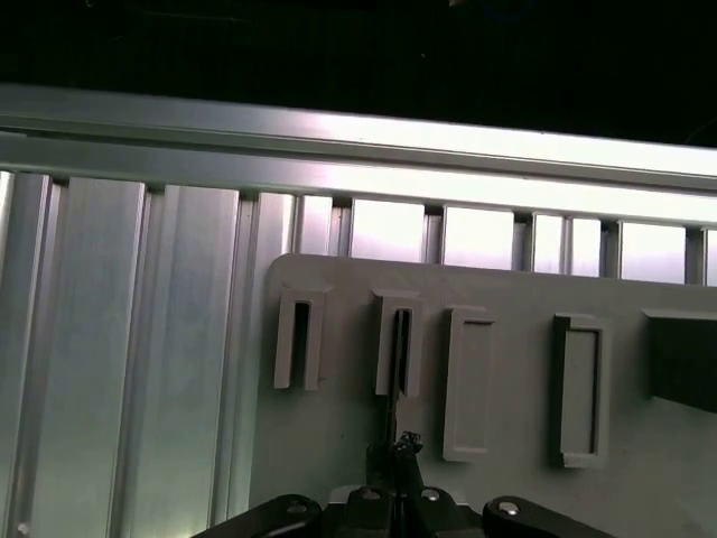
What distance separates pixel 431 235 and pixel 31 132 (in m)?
0.17

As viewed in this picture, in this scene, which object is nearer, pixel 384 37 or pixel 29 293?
pixel 29 293

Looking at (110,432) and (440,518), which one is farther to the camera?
(110,432)

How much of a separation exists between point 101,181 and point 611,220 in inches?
8.72

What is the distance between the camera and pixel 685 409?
0.613ft

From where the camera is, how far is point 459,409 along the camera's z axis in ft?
0.56

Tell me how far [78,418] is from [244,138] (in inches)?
5.25

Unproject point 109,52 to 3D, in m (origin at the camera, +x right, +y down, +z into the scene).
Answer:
(-0.496, -0.446, 0.879)

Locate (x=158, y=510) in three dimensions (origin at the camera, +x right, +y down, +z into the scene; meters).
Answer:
(-0.080, 0.095, 0.178)

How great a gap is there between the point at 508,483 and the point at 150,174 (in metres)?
0.20

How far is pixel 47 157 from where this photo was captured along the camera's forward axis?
7.18 inches

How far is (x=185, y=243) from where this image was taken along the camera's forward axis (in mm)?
184

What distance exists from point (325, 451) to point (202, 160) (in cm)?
13.0

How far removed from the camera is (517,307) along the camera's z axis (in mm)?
185

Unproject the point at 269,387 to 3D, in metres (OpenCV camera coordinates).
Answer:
(-0.035, 0.045, 0.179)

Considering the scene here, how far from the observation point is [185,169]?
0.19 m

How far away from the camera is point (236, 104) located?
7.41 inches

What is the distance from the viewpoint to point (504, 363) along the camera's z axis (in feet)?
0.60

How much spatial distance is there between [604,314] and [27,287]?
0.24m

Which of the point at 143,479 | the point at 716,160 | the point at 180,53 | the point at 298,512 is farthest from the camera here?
the point at 180,53

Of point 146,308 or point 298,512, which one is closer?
point 298,512

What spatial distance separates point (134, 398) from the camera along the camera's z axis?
0.588ft

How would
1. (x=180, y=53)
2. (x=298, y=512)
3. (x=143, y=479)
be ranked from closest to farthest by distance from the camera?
(x=298, y=512) → (x=143, y=479) → (x=180, y=53)
